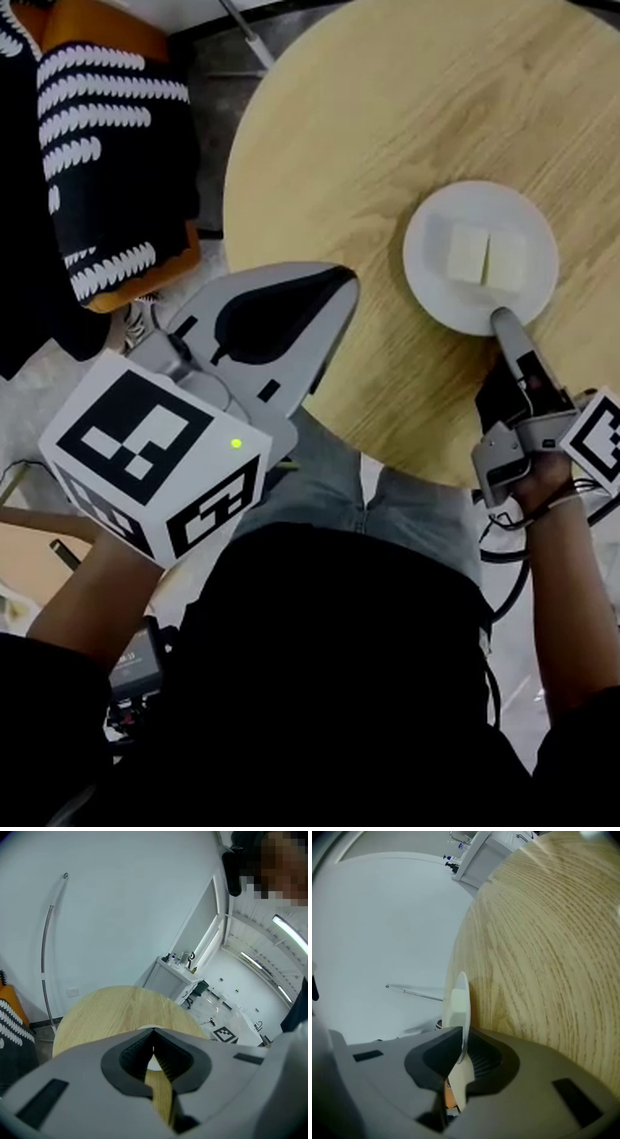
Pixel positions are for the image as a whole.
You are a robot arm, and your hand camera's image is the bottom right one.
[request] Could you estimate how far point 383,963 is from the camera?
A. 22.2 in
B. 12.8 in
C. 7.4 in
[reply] A
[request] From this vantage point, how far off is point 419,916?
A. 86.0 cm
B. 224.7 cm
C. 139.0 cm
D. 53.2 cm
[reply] D
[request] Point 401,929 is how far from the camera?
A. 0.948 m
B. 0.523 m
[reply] B
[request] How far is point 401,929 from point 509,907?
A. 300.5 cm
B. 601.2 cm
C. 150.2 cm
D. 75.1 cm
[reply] D
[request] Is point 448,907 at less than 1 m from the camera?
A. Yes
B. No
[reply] A
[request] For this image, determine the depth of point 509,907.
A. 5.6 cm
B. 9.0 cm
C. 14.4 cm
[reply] B
